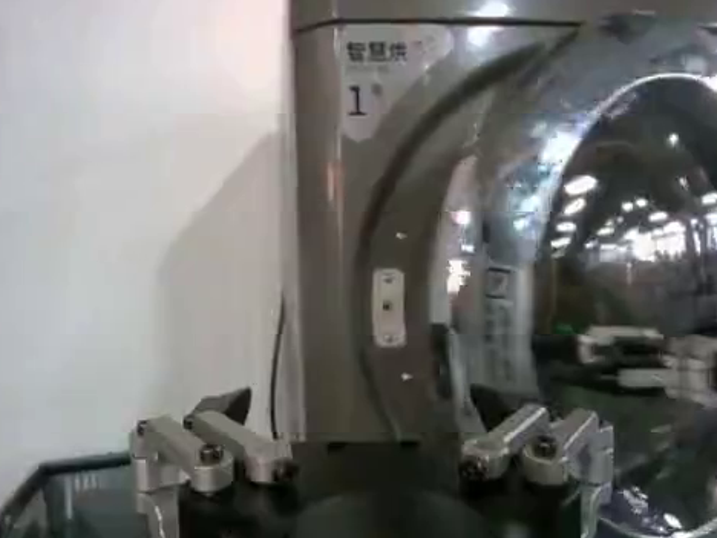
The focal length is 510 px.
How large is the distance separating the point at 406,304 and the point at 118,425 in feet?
2.984

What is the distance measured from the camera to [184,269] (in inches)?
46.78

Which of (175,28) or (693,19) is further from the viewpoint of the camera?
(175,28)

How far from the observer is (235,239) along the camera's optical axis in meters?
1.217

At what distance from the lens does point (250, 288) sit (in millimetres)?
1224

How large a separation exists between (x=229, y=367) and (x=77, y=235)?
0.465 m

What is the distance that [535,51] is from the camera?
558mm

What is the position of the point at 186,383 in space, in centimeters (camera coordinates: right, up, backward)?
(-41.2, -27.4, -118.5)

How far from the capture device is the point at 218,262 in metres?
1.207

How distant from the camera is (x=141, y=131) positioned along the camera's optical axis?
1172 millimetres

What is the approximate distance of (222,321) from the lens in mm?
1207

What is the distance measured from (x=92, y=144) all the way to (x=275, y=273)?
517 mm

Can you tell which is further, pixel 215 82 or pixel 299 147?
pixel 215 82

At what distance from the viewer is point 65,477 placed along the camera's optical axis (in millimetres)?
1000

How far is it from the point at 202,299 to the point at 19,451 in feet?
1.728

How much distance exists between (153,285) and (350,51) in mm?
846

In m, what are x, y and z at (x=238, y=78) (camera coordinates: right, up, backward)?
(-0.294, 0.463, -1.223)

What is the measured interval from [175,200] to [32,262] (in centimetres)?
34.7

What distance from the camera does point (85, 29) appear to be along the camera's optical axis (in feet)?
3.767

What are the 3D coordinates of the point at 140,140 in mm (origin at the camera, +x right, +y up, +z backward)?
(-515, 303, -1170)
